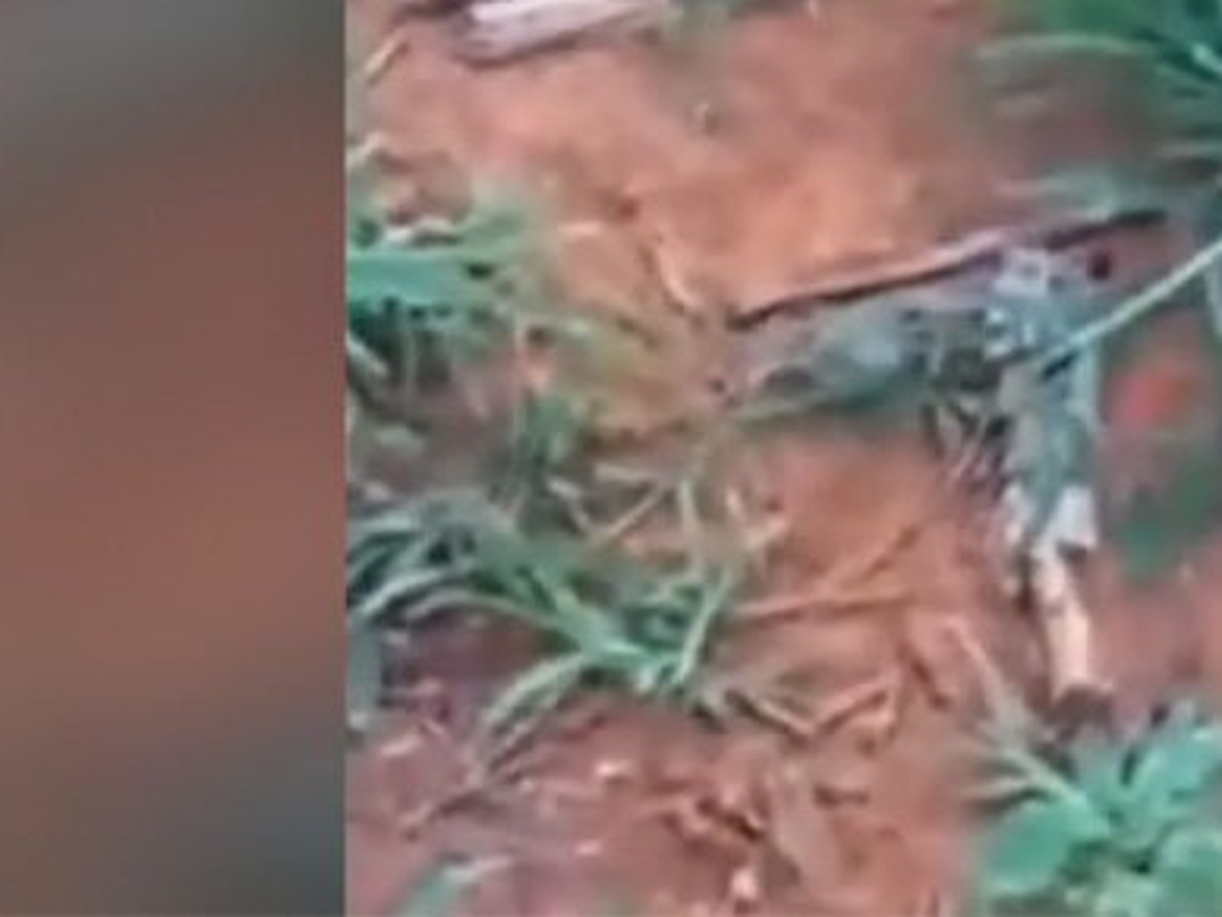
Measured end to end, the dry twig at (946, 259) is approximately 0.18 m.
